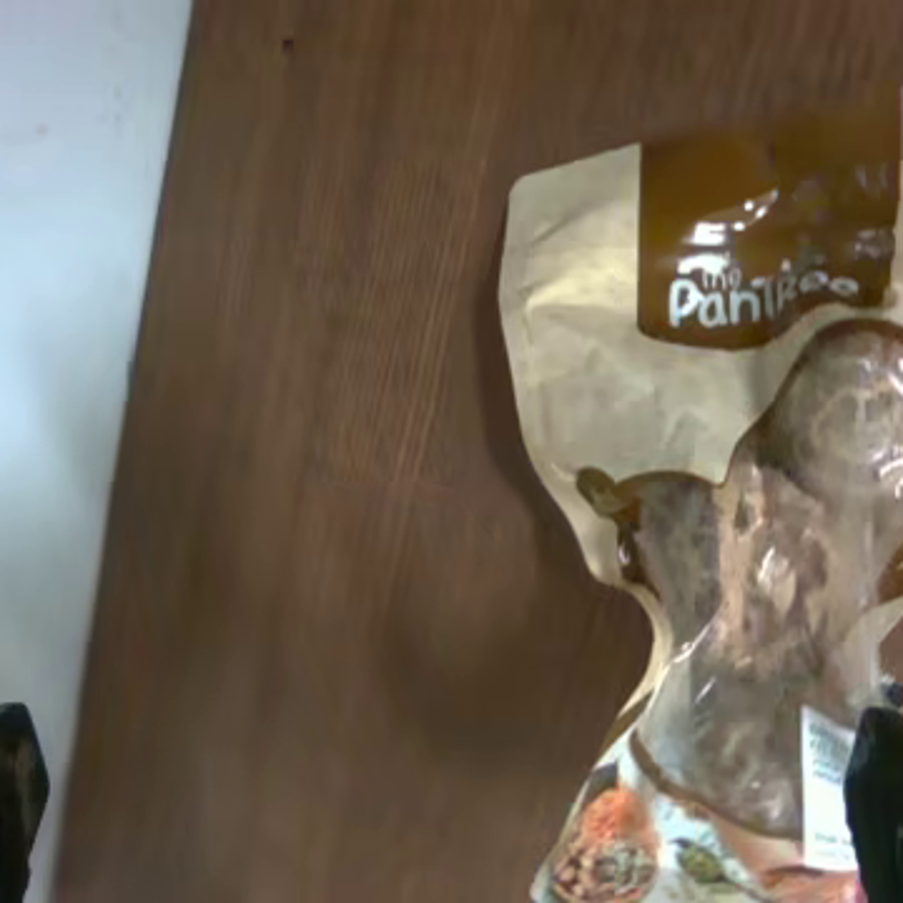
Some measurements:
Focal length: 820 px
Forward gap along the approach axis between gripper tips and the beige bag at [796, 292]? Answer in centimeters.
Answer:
14.6cm.
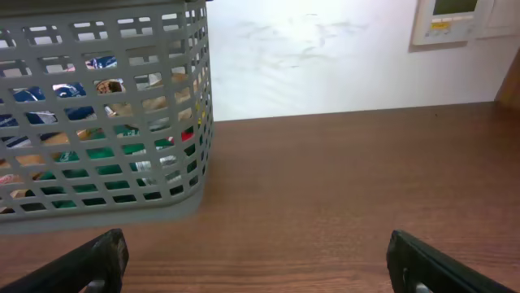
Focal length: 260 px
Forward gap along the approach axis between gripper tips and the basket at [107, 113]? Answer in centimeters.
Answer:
17.3cm.
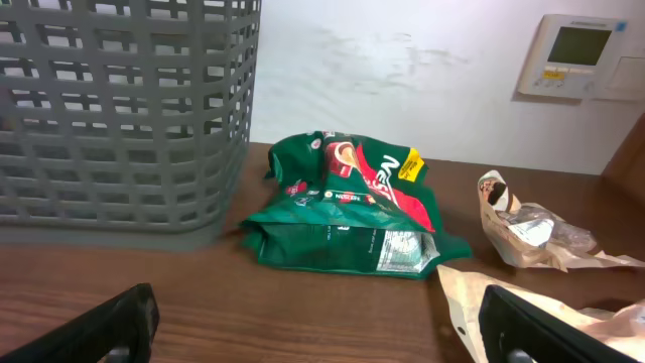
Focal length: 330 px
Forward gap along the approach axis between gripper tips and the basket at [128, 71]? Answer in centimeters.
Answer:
17.6cm.
